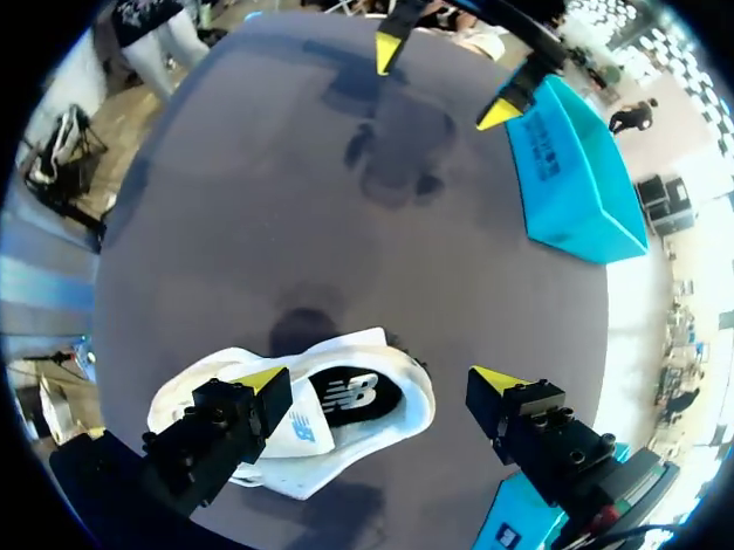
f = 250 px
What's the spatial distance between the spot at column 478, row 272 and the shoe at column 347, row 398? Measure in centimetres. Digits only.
21.9
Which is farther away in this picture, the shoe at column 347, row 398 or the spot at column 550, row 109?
spot at column 550, row 109
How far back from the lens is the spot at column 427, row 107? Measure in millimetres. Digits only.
330
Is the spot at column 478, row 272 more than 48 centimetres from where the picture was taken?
no
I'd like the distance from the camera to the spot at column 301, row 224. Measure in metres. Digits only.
0.259
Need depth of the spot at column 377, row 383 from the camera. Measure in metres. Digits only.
0.202
